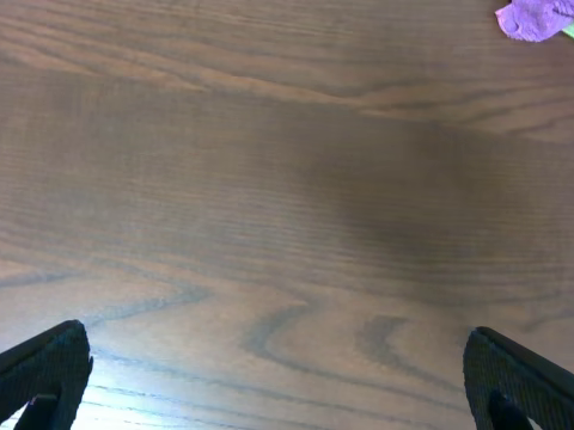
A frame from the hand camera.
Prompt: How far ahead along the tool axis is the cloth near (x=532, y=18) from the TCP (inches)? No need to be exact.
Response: Around 14 in to go.

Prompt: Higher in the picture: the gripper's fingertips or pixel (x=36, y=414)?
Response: The gripper's fingertips are higher in the picture.

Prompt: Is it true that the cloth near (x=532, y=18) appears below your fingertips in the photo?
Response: No.

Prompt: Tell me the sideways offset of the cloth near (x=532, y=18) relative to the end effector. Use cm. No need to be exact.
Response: Looks like 25 cm to the right.

